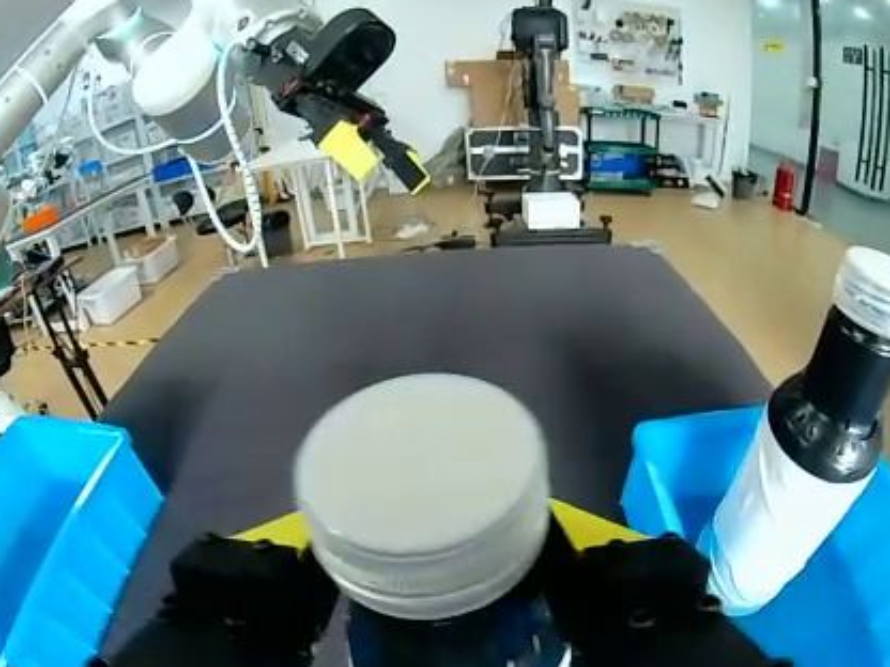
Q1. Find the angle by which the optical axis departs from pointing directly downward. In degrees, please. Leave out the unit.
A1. 57

